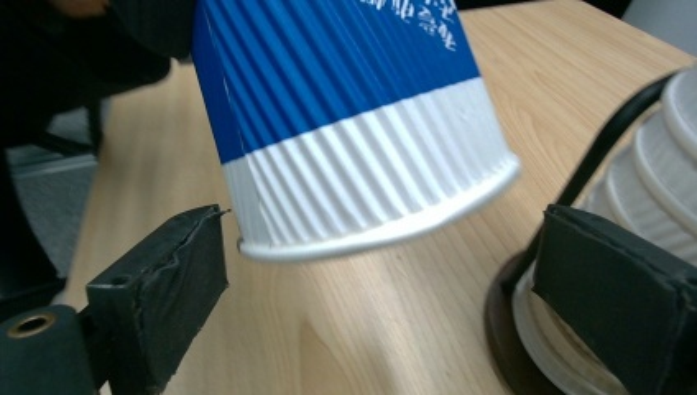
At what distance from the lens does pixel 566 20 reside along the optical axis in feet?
1.489

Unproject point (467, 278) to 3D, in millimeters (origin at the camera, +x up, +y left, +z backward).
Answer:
(-48, -70, -208)

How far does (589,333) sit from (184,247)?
86 mm

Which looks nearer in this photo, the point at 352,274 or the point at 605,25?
the point at 352,274

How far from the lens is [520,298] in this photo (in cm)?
17.6

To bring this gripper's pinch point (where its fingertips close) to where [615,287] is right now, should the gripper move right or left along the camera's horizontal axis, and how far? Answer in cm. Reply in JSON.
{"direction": "right", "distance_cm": 4.3}

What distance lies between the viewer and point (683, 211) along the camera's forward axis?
0.297ft

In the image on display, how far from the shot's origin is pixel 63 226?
40.55 inches

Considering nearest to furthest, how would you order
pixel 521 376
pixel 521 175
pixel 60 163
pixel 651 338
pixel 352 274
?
pixel 651 338, pixel 521 376, pixel 352 274, pixel 521 175, pixel 60 163

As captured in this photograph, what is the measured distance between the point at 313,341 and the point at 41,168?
4.693 feet

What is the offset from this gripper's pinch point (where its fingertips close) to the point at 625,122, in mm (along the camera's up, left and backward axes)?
(30, -79, 0)

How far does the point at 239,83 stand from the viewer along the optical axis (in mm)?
75

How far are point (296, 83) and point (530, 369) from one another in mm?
168

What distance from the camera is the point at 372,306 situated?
197 mm

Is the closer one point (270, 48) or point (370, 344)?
point (270, 48)

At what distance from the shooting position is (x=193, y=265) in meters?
0.072

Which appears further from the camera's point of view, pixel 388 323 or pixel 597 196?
pixel 388 323

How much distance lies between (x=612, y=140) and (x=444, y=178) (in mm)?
81

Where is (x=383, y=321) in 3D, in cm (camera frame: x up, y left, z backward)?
(-6.7, -1.9, -19.1)

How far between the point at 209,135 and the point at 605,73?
394mm

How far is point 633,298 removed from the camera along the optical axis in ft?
0.213

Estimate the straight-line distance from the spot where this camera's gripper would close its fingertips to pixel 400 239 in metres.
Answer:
0.042

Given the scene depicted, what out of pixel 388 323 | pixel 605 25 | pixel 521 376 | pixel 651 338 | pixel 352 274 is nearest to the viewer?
pixel 651 338

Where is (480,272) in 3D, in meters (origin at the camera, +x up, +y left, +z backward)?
(-0.044, -0.079, -0.211)

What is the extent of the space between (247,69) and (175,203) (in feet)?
0.673

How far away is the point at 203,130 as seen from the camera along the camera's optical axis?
30.5cm

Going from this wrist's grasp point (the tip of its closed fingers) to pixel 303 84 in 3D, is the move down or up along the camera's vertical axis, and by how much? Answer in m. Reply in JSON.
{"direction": "up", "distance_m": 0.029}
